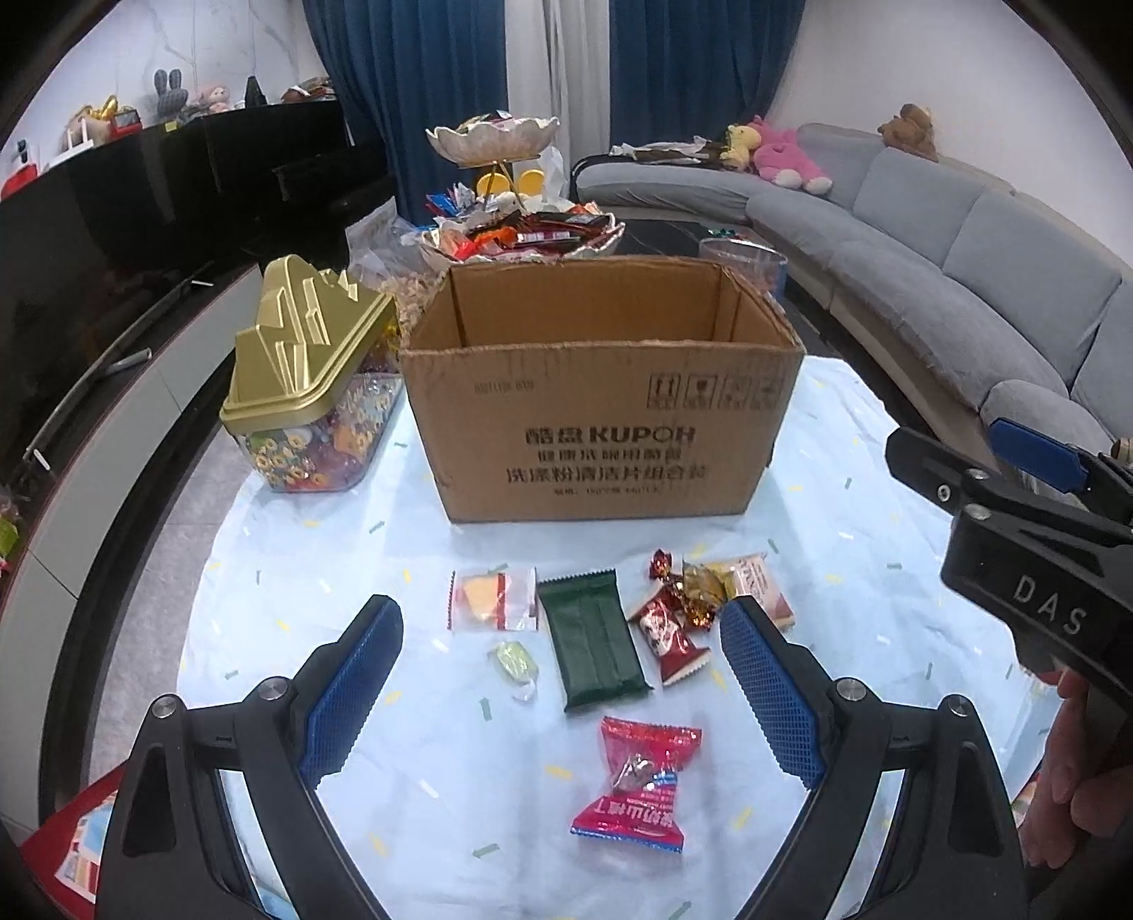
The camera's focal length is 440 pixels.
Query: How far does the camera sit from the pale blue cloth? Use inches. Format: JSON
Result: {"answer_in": 12.4}
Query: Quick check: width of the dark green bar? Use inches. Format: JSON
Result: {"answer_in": 1.9}
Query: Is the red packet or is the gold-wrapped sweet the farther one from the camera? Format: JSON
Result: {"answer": "gold-wrapped sweet"}
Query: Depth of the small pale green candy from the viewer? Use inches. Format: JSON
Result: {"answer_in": 9.6}
